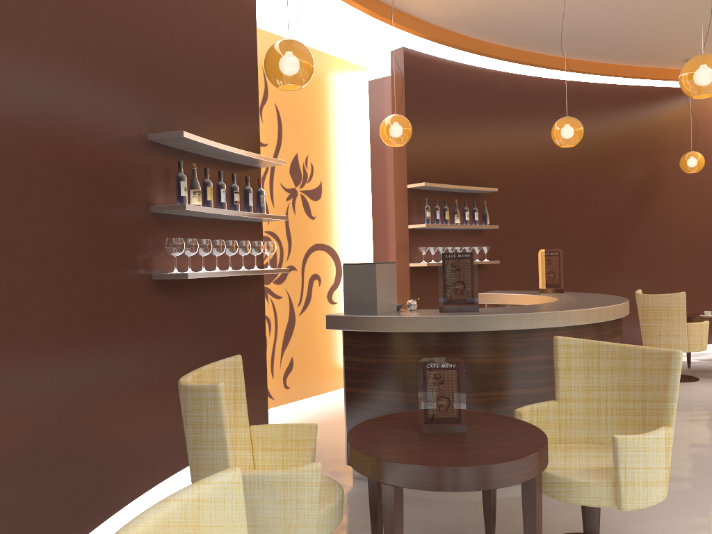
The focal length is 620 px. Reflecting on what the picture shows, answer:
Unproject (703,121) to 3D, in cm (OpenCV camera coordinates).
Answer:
(501, -210, 889)

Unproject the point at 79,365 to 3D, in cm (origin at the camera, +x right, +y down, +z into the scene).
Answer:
(-139, 50, 311)

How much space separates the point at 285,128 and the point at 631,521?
472 cm

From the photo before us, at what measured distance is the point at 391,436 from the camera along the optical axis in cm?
271

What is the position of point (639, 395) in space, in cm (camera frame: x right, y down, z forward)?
(141, 64, 308)

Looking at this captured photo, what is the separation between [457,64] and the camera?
24.2ft

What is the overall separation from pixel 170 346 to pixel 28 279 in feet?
4.54

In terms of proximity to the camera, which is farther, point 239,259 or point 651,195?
point 651,195

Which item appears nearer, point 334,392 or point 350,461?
point 350,461

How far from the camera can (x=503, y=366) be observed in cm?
386

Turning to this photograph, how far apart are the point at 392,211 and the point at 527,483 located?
565cm

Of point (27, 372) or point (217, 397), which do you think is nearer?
point (217, 397)

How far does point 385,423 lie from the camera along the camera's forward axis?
2.92 metres

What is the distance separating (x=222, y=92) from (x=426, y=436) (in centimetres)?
313

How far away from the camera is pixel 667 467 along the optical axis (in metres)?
2.73

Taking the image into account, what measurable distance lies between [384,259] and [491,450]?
5.56 m

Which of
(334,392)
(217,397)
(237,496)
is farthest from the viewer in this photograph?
(334,392)

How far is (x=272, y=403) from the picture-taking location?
6.20m

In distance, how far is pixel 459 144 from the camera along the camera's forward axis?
24.2 ft

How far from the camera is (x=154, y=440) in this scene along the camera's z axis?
3.80m

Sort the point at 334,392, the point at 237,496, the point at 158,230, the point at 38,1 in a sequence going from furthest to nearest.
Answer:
the point at 334,392
the point at 158,230
the point at 38,1
the point at 237,496

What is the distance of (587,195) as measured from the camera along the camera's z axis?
840 centimetres

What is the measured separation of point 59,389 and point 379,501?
1621 mm
